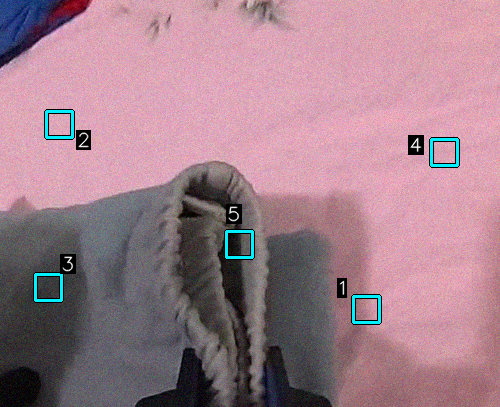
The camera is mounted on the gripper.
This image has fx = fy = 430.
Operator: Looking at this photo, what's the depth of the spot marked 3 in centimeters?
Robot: 21.3 centimeters
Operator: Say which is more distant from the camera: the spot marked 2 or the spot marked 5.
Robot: the spot marked 2
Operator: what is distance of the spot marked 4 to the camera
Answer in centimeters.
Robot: 19.4 centimeters
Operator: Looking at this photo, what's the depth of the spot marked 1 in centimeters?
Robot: 16.3 centimeters
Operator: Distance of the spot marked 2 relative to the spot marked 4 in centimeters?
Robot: 30.1 centimeters
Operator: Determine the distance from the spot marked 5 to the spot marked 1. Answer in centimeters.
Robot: 6.5 centimeters
